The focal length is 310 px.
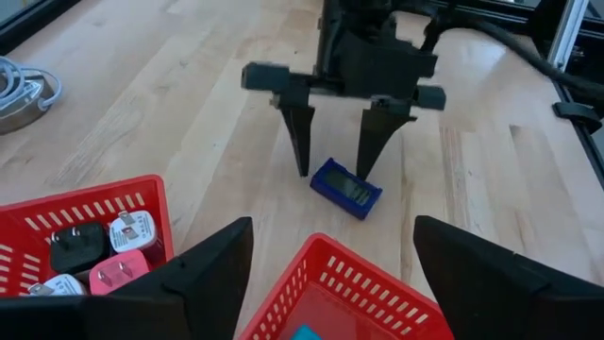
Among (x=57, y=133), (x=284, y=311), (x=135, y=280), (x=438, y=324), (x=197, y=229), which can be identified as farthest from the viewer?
(x=57, y=133)

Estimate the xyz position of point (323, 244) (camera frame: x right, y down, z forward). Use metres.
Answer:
(0.013, 0.049, 0.213)

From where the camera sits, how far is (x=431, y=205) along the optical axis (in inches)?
12.03

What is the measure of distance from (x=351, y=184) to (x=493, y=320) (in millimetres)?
227

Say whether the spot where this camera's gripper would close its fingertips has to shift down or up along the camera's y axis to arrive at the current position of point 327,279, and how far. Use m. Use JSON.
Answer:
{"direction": "down", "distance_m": 0.062}

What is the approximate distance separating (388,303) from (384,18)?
0.215 meters

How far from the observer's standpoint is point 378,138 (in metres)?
0.285

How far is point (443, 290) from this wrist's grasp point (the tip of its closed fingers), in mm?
40

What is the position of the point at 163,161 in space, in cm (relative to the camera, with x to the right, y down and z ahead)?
(-14.0, -1.1, 30.2)

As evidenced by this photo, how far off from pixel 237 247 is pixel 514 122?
17.15 inches

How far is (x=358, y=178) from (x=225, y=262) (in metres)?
0.230

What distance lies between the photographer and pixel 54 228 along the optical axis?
222mm

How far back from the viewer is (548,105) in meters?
0.425

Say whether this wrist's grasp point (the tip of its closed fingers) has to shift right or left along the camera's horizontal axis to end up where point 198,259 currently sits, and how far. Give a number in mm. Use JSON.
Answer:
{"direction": "left", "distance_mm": 36}

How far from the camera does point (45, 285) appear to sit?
0.628 ft

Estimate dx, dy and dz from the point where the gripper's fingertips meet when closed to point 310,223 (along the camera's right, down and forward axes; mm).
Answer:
(-5, 26, 170)

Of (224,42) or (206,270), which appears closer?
(206,270)

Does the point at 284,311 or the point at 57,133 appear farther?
the point at 57,133

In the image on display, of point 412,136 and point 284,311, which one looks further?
point 412,136

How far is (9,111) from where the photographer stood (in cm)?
29.7

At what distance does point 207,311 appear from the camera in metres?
0.069

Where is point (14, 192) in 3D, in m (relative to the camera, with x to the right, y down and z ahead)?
(-0.255, 0.016, 0.266)

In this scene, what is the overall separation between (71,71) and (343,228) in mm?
370

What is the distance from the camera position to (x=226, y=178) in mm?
299

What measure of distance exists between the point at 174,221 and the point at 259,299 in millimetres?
101

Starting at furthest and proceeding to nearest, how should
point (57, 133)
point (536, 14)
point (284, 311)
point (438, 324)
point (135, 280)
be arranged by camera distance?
1. point (536, 14)
2. point (57, 133)
3. point (284, 311)
4. point (438, 324)
5. point (135, 280)

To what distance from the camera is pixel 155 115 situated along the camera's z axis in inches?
13.23
